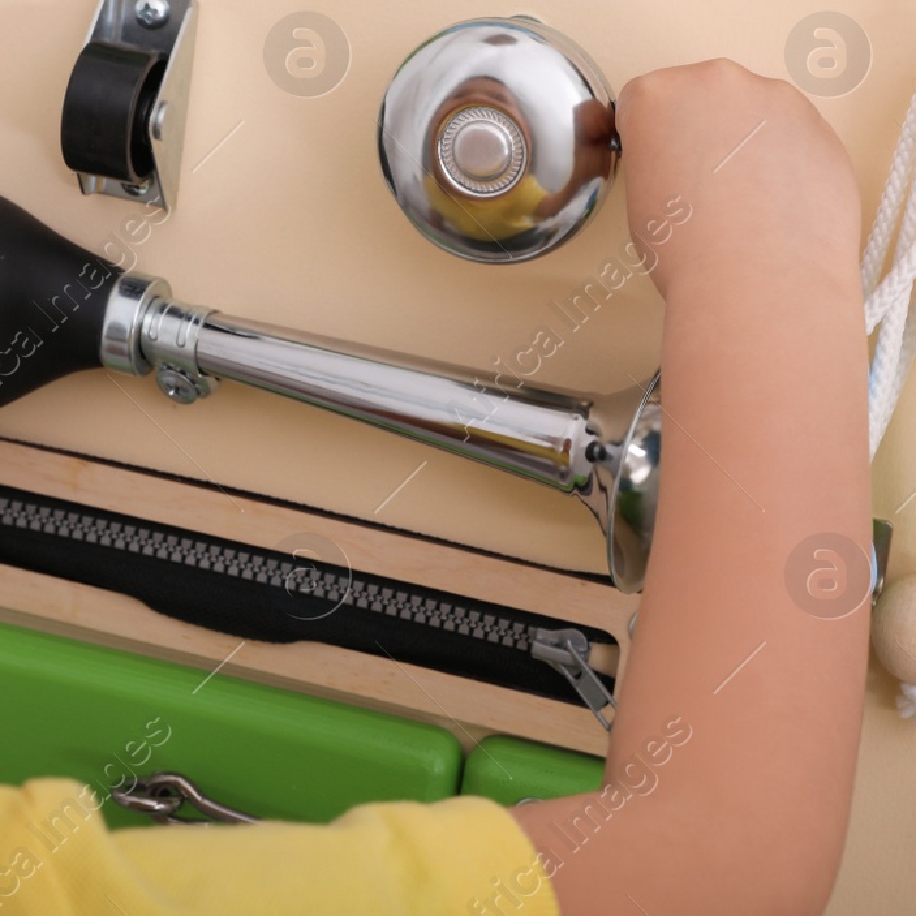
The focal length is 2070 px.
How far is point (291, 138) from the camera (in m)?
0.52
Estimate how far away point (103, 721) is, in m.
0.52
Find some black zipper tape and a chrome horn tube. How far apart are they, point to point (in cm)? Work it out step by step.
Black zipper tape: pixel (254, 590), depth ≈ 52.1 cm
Chrome horn tube: pixel (412, 403), depth ≈ 48.9 cm
Offset in the image plane ≈ 6.4 cm
Depth offset = 52.1 - 48.9 = 3.2 cm
Total distance = sqrt(offset in the image plane^2 + depth offset^2) = sqrt(6.4^2 + 3.2^2) = 7.2 cm
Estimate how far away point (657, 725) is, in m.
0.43
